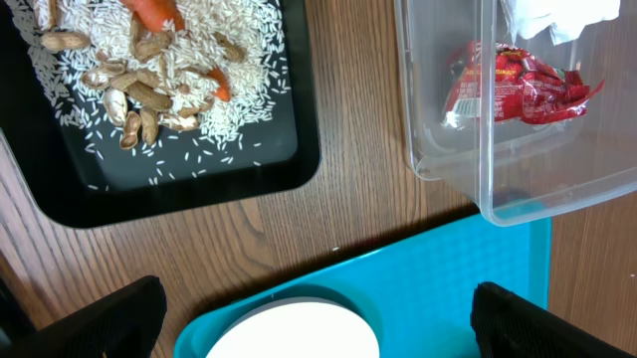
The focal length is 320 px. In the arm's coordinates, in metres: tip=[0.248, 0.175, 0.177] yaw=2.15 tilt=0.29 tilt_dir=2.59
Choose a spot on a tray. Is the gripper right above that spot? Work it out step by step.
Tray: pixel (92, 192)
Spot straight below the gripper: (261, 149)
Offset right in the picture ≈ -0.130 m
Offset up in the picture ≈ -0.026 m
Picture right, in the arm's axes = (cos(yaw), sin(yaw)) = (cos(2.15), sin(2.15)) = (-0.547, 0.837)
Picture up, in the arm's axes = (-sin(yaw), cos(yaw)) = (-0.837, -0.547)
Move = offset right * picture right + offset up * picture up = -0.130 * (-0.547, 0.837) + (-0.026) * (-0.837, -0.547) = (0.093, -0.095) m
Target = tip + move = (0.248, 0.175) + (0.093, -0.095) = (0.341, 0.080) m
Length of the move = sqrt(0.093^2 + (-0.095)^2) = 0.133 m
Lined up (within 0.02 m)? 0.133 >= 0.02, so no
